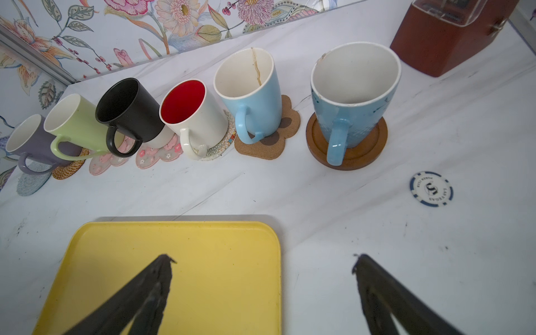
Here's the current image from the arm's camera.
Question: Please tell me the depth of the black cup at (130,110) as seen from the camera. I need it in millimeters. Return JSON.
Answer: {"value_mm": 298}

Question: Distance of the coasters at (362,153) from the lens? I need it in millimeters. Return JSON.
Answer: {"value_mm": 253}

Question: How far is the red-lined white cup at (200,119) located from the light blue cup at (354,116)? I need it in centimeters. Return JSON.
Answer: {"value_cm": 20.5}

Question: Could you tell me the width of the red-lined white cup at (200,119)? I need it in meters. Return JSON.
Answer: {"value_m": 0.077}

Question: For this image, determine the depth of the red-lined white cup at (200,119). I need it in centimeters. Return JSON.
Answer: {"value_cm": 27.8}

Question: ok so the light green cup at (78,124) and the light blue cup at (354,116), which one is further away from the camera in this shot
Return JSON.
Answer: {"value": "light green cup"}

